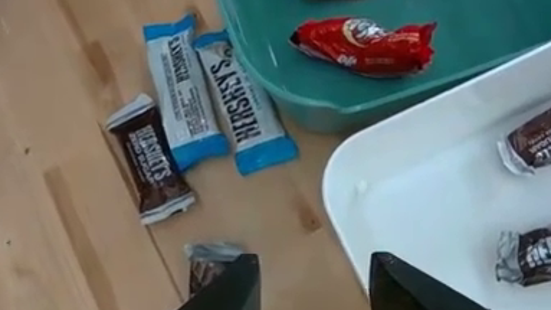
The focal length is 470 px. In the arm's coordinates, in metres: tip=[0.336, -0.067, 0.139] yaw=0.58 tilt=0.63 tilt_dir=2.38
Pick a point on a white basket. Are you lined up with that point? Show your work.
White basket: pixel (515, 202)
Where the gripper would land if it went straight down: (347, 304)
Offset right in the image ≈ 0.088 m
Offset up in the image ≈ 0.051 m
Image right, in the arm's axes = (cos(yaw), sin(yaw)) = (cos(0.58), sin(0.58)) = (0.836, 0.548)
Image up, in the arm's axes = (-sin(yaw), cos(yaw)) = (-0.548, 0.836)
Move = offset right × image right + offset up × image up = 0.088 × (0.836, 0.548) + 0.051 × (-0.548, 0.836) = (0.046, 0.091) m
New position = tip + move = (0.336, -0.067) + (0.046, 0.091) = (0.382, 0.024) m
Length of the move = √(0.046² + 0.091²) = 0.102 m
Lined up (within 0.02 m)? 0.102 ≥ 0.02, so no
